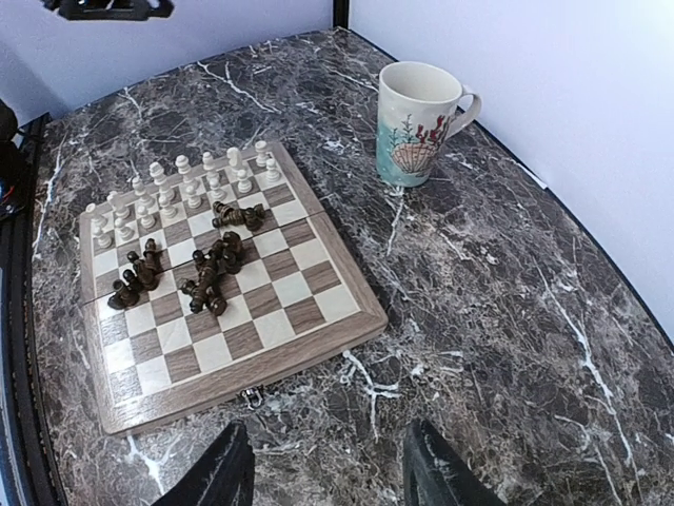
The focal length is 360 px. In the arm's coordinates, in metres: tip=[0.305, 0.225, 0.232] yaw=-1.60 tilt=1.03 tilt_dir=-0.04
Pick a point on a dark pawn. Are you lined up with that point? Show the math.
Dark pawn: pixel (130, 297)
Spot straight below the gripper: (322, 456)
Offset right in the image ≈ -0.192 m
Offset up in the image ≈ 0.131 m
Image right, in the arm's axes = (cos(yaw), sin(yaw)) = (cos(-1.60), sin(-1.60)) = (-0.029, -1.000)
Image up, in the arm's axes = (-sin(yaw), cos(yaw)) = (1.000, -0.029)
Move = offset right × image right + offset up × image up = -0.192 × (-0.029, -1.000) + 0.131 × (1.000, -0.029) = (0.137, 0.188) m
New position = tip + move = (0.305, 0.225) + (0.137, 0.188) = (0.442, 0.413) m
Length of the move = √(0.137² + 0.188²) = 0.233 m
Lined up (within 0.02 m)? 0.233 ≥ 0.02, so no
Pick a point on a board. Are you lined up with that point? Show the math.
Board: pixel (302, 305)
Spot straight below the gripper: (322, 456)
Offset right in the image ≈ -0.020 m
Offset up in the image ≈ 0.136 m
Image right, in the arm's axes = (cos(yaw), sin(yaw)) = (cos(-1.60), sin(-1.60)) = (-0.029, -1.000)
Image up, in the arm's axes = (-sin(yaw), cos(yaw)) = (1.000, -0.029)
Move = offset right × image right + offset up × image up = -0.020 × (-0.029, -1.000) + 0.136 × (1.000, -0.029) = (0.137, 0.016) m
New position = tip + move = (0.305, 0.225) + (0.137, 0.016) = (0.442, 0.241) m
Length of the move = √(0.137² + 0.016²) = 0.138 m
Lined up (within 0.02 m)? 0.138 ≥ 0.02, so no
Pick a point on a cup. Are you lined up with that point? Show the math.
Cup: pixel (405, 79)
Spot straight below the gripper: (322, 456)
Offset right in the image ≈ 0.095 m
Offset up in the image ≈ 0.383 m
Image right, in the arm's axes = (cos(yaw), sin(yaw)) = (cos(-1.60), sin(-1.60)) = (-0.029, -1.000)
Image up, in the arm's axes = (-sin(yaw), cos(yaw)) = (1.000, -0.029)
Move = offset right × image right + offset up × image up = 0.095 × (-0.029, -1.000) + 0.383 × (1.000, -0.029) = (0.380, -0.106) m
New position = tip + move = (0.305, 0.225) + (0.380, -0.106) = (0.685, 0.119) m
Length of the move = √(0.380² + (-0.106)²) = 0.395 m
Lined up (within 0.02 m)? 0.395 ≥ 0.02, so no
